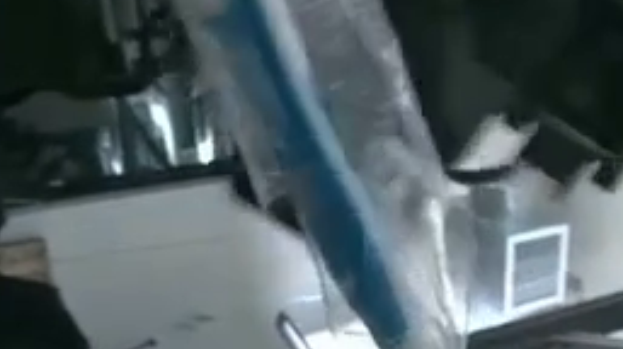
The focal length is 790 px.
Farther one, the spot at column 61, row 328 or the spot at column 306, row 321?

spot at column 306, row 321

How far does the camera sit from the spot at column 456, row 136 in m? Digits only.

0.23

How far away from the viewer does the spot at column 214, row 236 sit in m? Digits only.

4.94

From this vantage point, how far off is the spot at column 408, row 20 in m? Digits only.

0.23

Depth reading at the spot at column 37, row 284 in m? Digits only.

2.71

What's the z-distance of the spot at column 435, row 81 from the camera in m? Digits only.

0.23

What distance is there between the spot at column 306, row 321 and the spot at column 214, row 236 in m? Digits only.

0.79

